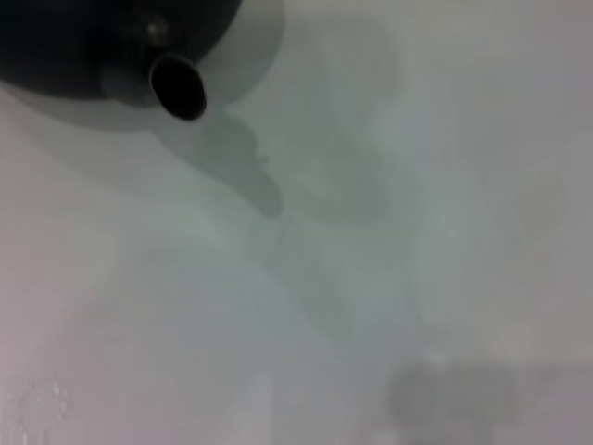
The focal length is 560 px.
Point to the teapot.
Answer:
[102,45]

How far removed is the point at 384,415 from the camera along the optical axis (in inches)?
8.65

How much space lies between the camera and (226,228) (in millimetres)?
236

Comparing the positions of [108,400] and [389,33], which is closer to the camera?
[108,400]

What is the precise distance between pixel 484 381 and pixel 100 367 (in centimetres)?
15.1

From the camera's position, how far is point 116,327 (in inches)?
8.46

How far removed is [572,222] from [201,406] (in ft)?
0.611

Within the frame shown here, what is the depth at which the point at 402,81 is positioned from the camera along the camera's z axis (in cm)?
27.6

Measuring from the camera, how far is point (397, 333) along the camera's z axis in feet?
0.761

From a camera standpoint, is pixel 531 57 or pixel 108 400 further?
pixel 531 57

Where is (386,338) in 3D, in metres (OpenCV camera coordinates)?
(0.034, 0.047, 0.231)

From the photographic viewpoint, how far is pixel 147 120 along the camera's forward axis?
0.246m

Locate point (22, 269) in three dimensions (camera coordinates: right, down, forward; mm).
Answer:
(-107, 17, 217)

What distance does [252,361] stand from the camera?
21.8cm

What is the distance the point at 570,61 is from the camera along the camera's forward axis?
299 millimetres

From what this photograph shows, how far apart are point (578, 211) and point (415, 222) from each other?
0.082 m

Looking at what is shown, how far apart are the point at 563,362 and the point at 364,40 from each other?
17.5cm
